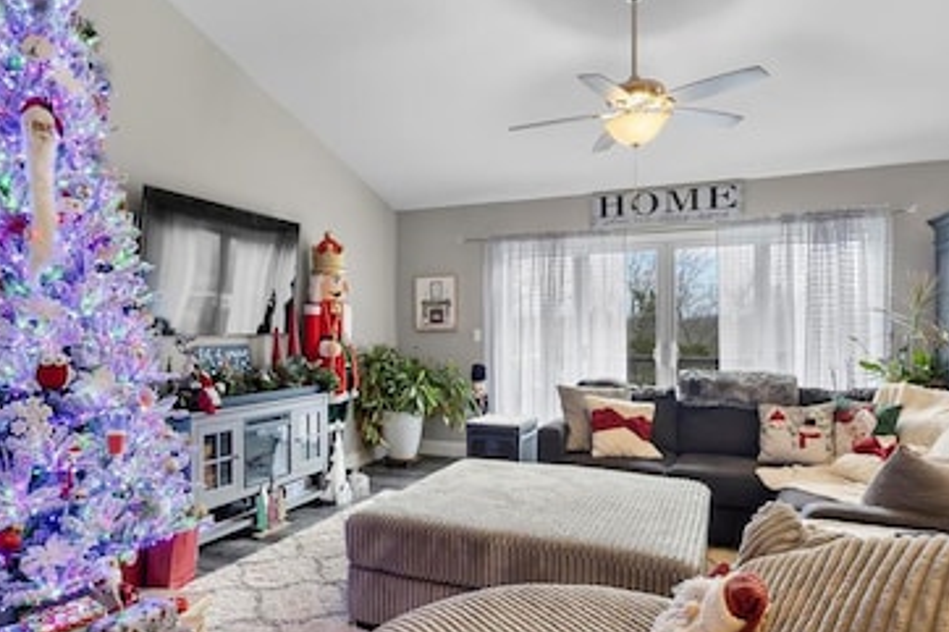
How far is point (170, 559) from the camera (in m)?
2.973
